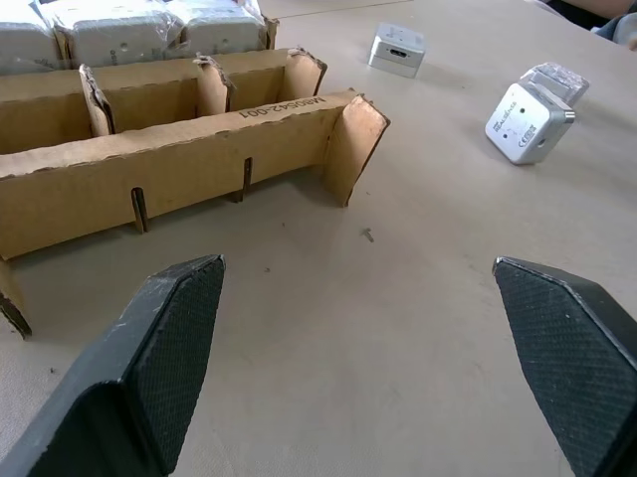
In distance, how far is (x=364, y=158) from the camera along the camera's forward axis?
0.176 meters

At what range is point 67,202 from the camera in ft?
0.411

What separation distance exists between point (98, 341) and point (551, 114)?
25.9cm

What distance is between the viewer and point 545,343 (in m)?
0.079

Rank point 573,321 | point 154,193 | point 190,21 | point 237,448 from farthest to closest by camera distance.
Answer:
point 190,21 > point 154,193 > point 237,448 > point 573,321

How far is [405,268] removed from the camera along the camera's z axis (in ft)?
0.572

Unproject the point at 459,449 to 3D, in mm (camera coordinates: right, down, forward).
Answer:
(44, 67, 126)

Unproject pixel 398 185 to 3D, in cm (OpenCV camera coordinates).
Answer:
(4.2, -3.0, 21.3)

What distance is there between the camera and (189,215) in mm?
166

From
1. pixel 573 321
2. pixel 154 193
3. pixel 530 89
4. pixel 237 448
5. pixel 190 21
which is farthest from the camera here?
pixel 530 89

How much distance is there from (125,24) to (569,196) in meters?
0.257

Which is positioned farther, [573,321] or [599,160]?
[599,160]

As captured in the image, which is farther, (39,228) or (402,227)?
(402,227)

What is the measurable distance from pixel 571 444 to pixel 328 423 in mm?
70

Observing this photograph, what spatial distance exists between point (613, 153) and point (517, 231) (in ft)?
0.527

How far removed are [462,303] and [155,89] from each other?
0.154m

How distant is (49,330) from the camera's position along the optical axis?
0.121m

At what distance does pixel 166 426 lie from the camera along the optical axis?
0.066 metres

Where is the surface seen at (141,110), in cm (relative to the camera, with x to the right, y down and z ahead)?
(-7.2, -5.3, 15.8)

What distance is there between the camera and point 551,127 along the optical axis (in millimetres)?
238

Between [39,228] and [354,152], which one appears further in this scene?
[354,152]

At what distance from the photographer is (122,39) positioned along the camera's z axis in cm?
15.5

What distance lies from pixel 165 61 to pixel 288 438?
0.157m
